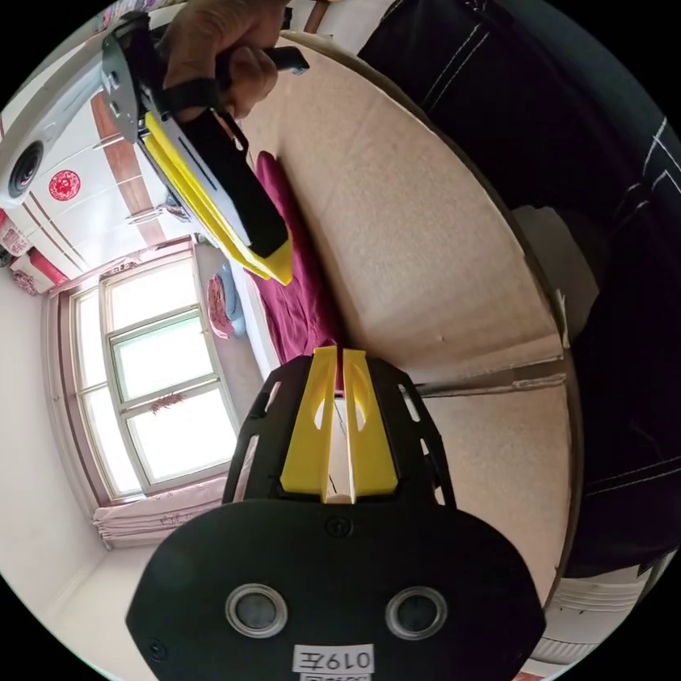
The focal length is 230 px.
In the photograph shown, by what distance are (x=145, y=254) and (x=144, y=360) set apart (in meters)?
1.46

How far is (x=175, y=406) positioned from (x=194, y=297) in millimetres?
1514

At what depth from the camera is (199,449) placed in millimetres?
2383

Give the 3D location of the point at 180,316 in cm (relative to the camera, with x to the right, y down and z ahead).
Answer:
(-220.1, -35.7, 268.4)

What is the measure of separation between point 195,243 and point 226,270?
107.3 centimetres

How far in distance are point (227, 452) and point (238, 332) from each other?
5.212 feet

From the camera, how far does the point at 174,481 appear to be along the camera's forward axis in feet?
6.73

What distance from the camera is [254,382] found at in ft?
8.45

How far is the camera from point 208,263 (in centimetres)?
268.3

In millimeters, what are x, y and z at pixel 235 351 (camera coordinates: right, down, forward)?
(-1254, 127, 2555)

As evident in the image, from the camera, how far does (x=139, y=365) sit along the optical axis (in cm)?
233.3

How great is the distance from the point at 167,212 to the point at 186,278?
45.47 inches

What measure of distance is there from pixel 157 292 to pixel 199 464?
2.46 metres

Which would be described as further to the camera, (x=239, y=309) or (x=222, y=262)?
(x=222, y=262)

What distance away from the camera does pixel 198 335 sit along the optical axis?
274.4 centimetres

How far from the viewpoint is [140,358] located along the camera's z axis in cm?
236.9

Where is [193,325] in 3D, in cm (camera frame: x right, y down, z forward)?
(-201.3, -22.9, 274.7)

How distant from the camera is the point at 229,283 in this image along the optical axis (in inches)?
84.33

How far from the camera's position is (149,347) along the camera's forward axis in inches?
96.56
